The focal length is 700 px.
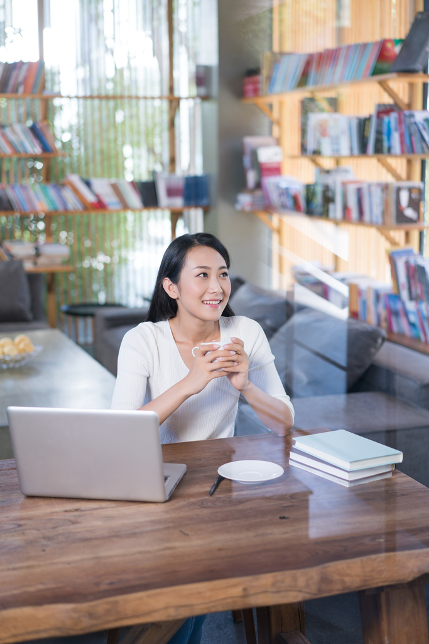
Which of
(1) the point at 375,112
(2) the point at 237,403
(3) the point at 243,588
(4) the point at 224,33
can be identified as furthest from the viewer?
(4) the point at 224,33

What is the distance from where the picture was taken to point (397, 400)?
2.36 meters

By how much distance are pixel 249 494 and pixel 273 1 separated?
220cm

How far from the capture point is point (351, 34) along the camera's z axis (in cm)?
267

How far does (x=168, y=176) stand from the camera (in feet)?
14.3

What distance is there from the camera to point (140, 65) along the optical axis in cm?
431

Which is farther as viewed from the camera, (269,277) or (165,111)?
(165,111)

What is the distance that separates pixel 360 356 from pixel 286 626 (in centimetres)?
121

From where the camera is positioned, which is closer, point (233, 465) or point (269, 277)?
point (233, 465)

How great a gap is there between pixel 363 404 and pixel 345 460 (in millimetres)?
1234

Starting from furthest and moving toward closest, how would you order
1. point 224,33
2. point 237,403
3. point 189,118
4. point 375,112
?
point 189,118 > point 224,33 > point 375,112 > point 237,403

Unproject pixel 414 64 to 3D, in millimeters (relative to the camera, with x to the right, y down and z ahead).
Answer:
(655, -841, 2285)

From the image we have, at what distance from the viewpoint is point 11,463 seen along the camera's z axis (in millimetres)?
1329

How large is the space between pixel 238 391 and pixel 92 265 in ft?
10.4

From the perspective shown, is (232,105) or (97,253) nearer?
(232,105)

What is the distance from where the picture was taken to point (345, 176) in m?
2.93

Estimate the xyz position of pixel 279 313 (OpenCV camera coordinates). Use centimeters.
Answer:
(24, -3, 260)

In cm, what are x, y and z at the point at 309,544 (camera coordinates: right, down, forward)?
(13, 31, 98)

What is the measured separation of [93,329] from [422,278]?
2.32 m

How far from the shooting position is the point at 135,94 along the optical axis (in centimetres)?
438

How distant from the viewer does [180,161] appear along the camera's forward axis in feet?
14.9

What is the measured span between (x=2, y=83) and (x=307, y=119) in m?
1.85

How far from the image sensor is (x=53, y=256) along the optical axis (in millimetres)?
4312
